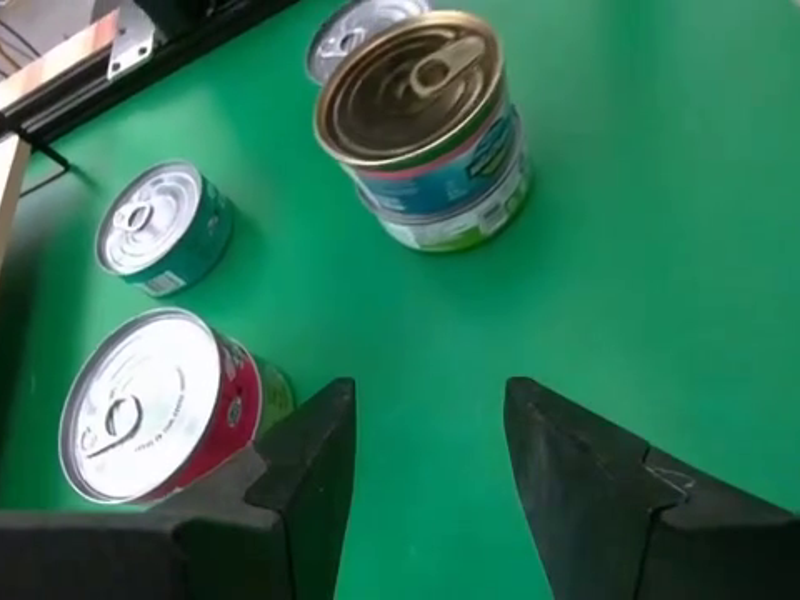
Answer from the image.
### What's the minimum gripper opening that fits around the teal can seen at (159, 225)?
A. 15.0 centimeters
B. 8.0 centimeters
B.

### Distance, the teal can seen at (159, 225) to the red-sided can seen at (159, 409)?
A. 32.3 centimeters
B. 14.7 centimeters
B.

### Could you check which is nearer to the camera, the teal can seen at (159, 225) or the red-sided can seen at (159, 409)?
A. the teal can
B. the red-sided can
B.

